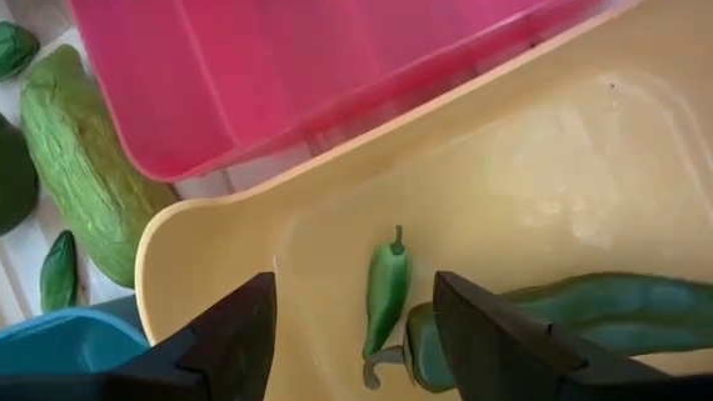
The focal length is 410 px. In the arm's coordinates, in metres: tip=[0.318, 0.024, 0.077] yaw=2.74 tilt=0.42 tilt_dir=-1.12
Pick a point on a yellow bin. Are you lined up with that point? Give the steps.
Yellow bin: pixel (563, 144)
Where the gripper would land: (392, 253)
Error right in the image: about 0.064 m
Error up in the image: about 0.044 m
Image right, in the arm's axes = (cos(yaw), sin(yaw)) = (cos(2.74), sin(2.74)) = (-0.920, 0.391)
Image up, in the arm's axes = (-sin(yaw), cos(yaw)) = (-0.391, -0.920)
Move = error right * image right + error up * image up = 0.064 * (-0.920, 0.391) + 0.044 * (-0.391, -0.920) = (-0.076, -0.015) m
Goal = tip + move = (0.318, 0.024) + (-0.076, -0.015) = (0.242, 0.009) m
Distance to move = sqrt((-0.076)^2 + (-0.015)^2) = 0.077 m
Lined up (within 0.02 m)? 0.077 >= 0.02, so no
